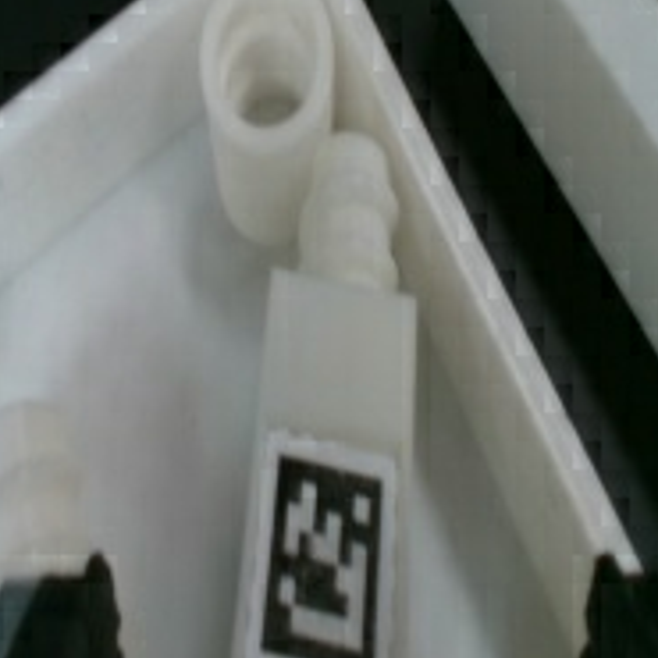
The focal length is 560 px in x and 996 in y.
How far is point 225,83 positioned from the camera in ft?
0.48

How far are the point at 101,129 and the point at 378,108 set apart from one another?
72 mm

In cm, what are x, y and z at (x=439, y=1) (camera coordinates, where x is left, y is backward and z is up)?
(-3.6, -18.1, 5.9)

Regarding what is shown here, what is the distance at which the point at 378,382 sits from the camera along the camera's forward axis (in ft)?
0.36

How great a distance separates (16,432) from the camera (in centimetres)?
11.5

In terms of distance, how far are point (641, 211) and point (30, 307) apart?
15.9 centimetres

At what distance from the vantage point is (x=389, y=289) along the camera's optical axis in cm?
12.8

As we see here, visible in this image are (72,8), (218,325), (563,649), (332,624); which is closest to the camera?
(332,624)

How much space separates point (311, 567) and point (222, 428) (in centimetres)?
4.6

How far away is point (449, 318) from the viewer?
136 mm

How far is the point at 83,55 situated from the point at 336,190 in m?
0.07

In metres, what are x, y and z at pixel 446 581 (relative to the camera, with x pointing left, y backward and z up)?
(-0.027, -0.132, -0.033)

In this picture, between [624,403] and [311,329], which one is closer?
[311,329]

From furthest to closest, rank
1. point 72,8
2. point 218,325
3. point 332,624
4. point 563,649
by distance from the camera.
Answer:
point 72,8 > point 218,325 > point 563,649 > point 332,624

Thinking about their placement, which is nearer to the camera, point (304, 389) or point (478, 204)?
point (304, 389)

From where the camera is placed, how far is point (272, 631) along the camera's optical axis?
0.327ft

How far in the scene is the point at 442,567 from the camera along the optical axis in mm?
133

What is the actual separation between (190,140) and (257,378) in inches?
1.88

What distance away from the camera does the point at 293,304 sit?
4.56 inches

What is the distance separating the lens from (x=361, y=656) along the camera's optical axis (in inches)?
3.87

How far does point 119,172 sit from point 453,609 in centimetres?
11.0

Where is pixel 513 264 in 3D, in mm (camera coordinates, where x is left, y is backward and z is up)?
(-51, -156, 10)
